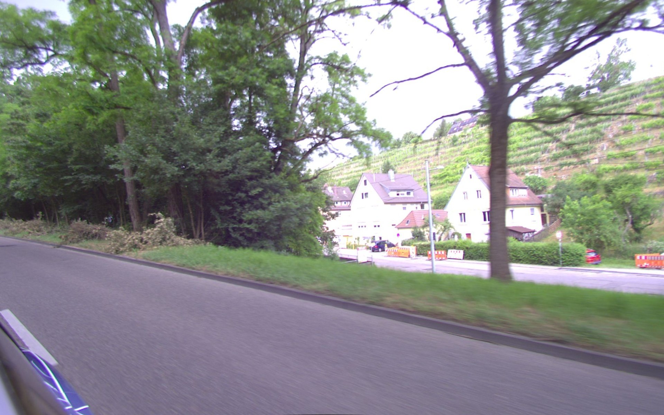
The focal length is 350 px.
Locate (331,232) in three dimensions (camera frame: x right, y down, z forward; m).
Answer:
(0.48, 2.53, 34.45)

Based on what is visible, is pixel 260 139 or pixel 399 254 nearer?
pixel 260 139

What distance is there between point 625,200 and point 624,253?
5019mm

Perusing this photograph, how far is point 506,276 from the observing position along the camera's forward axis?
2630cm

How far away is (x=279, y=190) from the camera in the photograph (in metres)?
14.9

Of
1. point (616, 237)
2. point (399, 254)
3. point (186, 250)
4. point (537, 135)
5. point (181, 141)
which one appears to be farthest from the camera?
point (537, 135)

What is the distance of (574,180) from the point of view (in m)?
52.4

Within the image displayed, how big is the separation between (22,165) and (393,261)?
35.2m

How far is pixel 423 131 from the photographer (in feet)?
33.0

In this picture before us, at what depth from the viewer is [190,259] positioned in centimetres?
907

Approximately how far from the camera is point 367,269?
3404 centimetres

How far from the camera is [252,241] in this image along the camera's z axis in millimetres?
15068

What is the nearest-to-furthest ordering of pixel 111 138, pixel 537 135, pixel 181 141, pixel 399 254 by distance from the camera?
1. pixel 181 141
2. pixel 111 138
3. pixel 399 254
4. pixel 537 135

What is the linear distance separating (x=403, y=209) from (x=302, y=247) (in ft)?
150

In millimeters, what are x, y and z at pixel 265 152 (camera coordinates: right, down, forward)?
(-2585, -2205, 14549)

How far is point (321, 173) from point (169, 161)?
760 centimetres

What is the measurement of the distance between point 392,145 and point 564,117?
42.4 ft

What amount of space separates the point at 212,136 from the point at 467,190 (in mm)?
38597

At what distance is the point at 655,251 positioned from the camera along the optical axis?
29.0m

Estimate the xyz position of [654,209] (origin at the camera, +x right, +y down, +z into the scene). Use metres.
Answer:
(31.44, 0.28, 33.07)

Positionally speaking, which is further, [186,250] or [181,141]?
[181,141]

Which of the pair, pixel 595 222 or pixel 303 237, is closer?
pixel 303 237

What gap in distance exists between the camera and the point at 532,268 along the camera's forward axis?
2936cm
